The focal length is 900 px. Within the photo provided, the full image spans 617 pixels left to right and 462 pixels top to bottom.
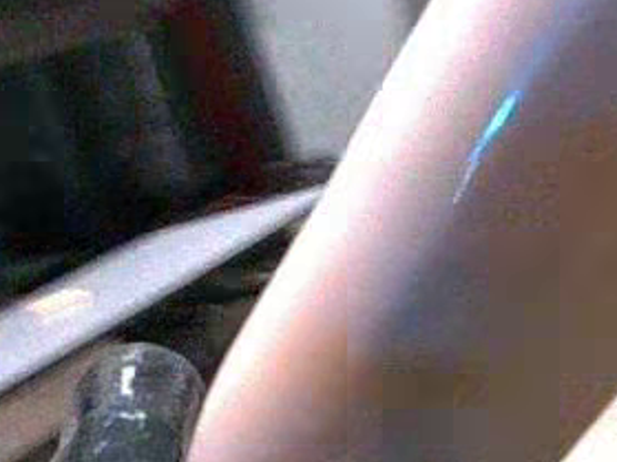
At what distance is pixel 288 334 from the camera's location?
59 millimetres

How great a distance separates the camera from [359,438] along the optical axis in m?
0.057

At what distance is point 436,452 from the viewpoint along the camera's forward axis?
0.188 feet

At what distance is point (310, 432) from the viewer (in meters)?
0.057

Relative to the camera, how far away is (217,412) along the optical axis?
0.202 feet

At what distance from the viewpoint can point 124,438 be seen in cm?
6.9
